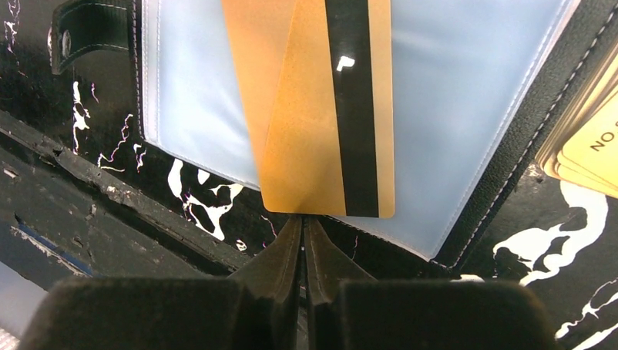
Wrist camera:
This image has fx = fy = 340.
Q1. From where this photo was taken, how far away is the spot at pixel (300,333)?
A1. 8.2 centimetres

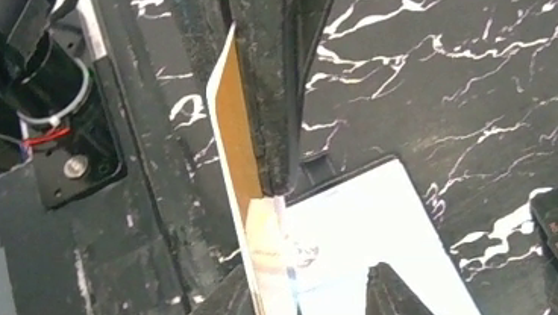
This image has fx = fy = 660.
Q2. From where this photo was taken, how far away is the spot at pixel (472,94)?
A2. 44.6 centimetres

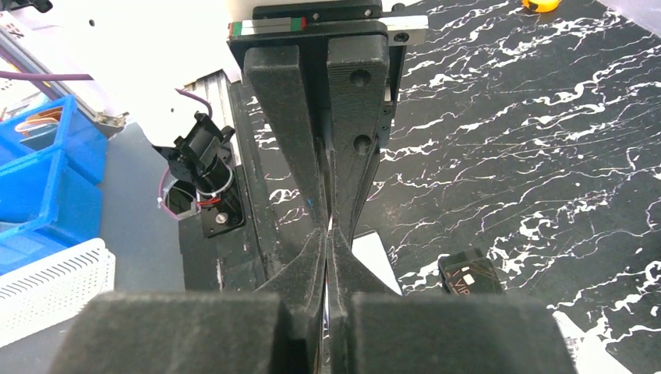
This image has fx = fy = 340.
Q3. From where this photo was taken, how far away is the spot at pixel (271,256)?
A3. 49.7 centimetres

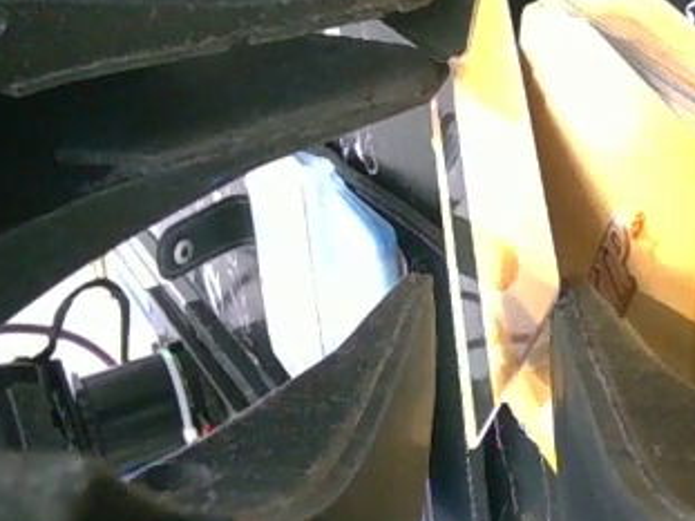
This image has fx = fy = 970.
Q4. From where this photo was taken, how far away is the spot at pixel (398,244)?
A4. 24.4 centimetres

